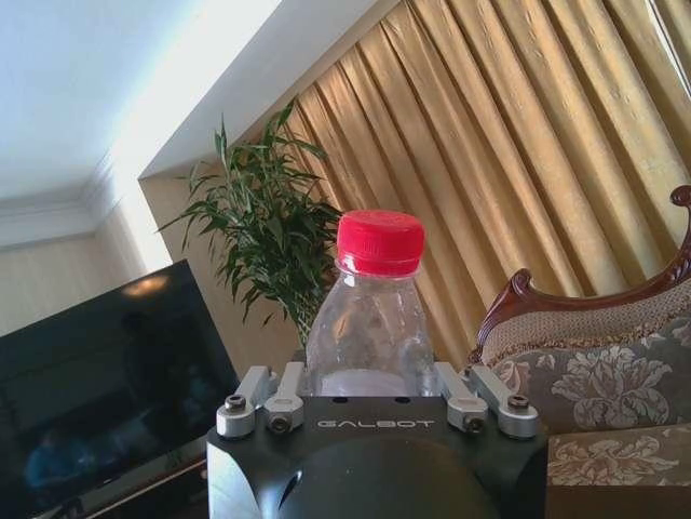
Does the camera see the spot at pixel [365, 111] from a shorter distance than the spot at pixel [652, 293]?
No
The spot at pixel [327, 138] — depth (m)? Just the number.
2.67
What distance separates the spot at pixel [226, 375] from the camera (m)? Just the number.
2.34
